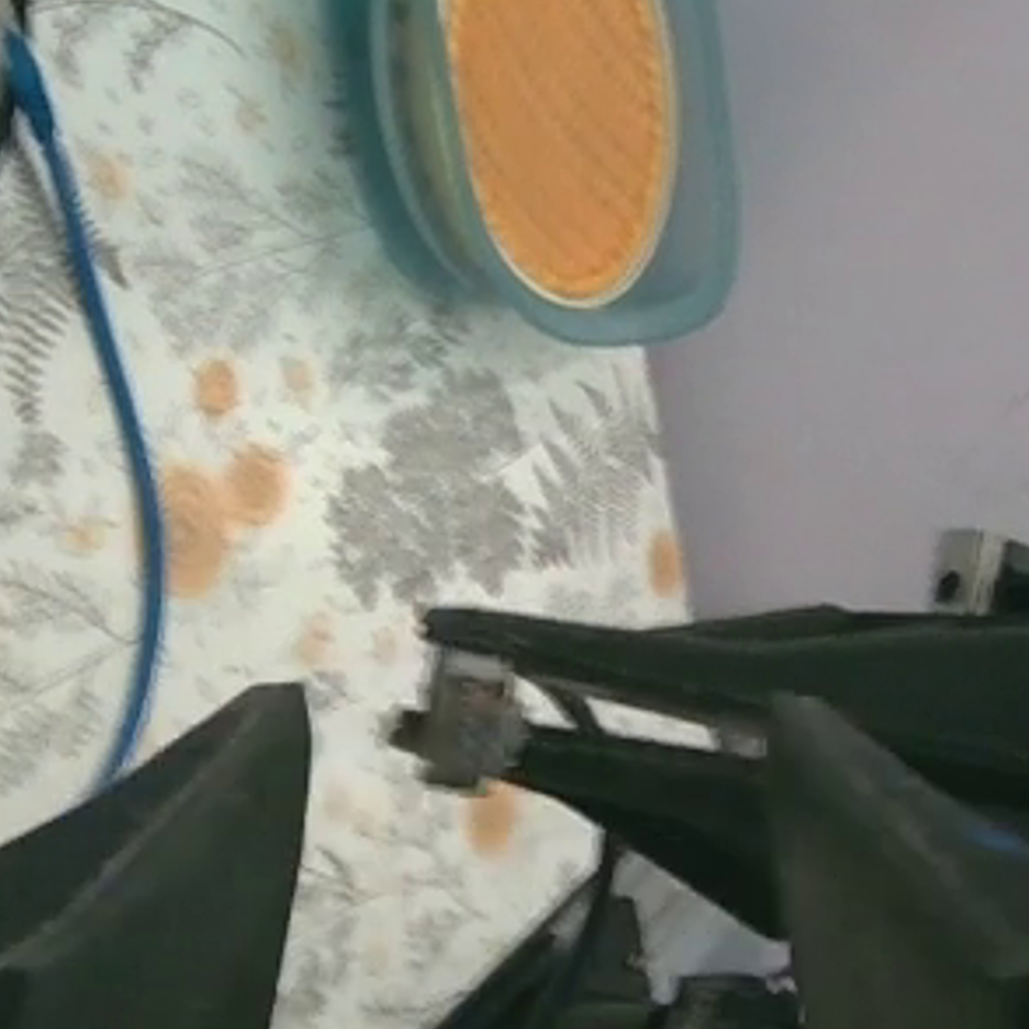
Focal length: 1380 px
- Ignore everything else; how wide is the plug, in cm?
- 1.3 centimeters
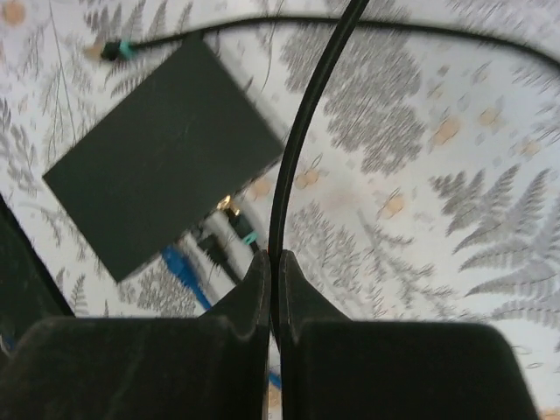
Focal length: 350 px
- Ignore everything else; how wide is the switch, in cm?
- 9.9 centimeters
